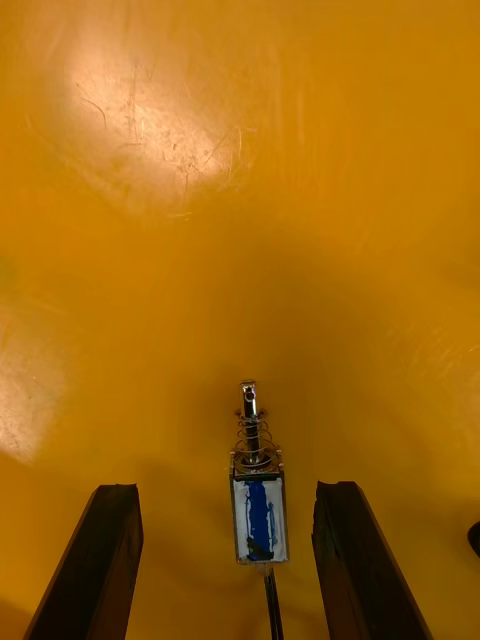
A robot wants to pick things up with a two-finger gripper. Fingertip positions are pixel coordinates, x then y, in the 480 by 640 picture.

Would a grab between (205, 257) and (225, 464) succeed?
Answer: No

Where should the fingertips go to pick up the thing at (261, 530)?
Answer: [[193, 494], [318, 479]]

